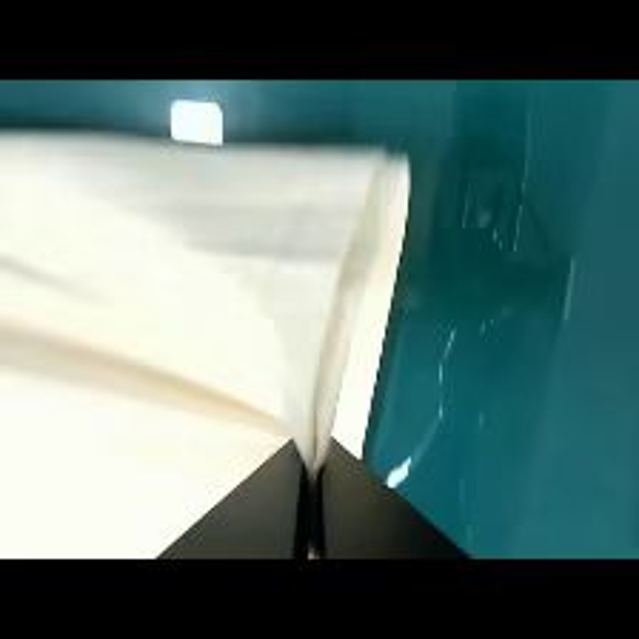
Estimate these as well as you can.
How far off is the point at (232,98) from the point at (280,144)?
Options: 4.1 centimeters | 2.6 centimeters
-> 2.6 centimeters
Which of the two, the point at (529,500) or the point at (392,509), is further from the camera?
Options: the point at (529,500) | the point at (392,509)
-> the point at (529,500)
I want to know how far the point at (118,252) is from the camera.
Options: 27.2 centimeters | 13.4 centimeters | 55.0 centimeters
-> 27.2 centimeters
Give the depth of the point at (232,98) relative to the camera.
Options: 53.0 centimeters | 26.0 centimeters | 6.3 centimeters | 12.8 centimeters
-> 26.0 centimeters
